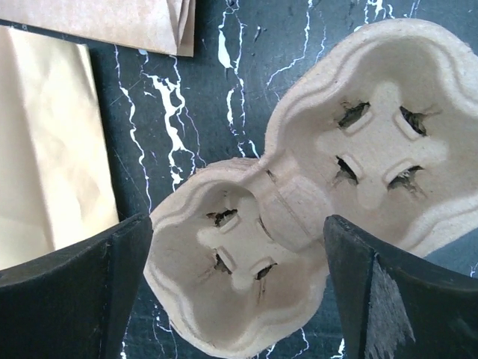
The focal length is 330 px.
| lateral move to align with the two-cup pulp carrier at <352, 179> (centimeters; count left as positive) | -7 |
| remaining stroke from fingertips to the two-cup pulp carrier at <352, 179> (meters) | 0.05 |
